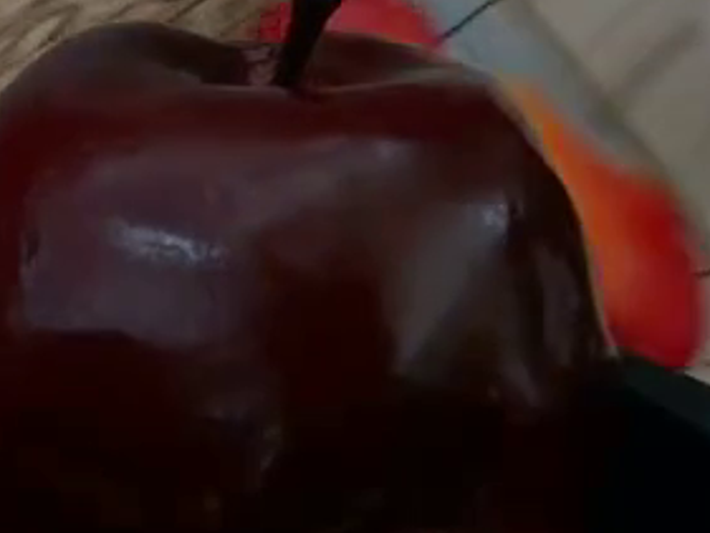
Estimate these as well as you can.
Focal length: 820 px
- depth to the dark red apple at <253, 329>: 6.9 centimetres
- lens-to-pixel <493, 279> distance: 7.7 centimetres
- distance between pixel <425, 428> and the dark red apple at <253, 329>: 1.8 centimetres
- depth reading for pixel <175, 291>: 6.8 centimetres
- depth at pixel <425, 428>: 7.6 centimetres
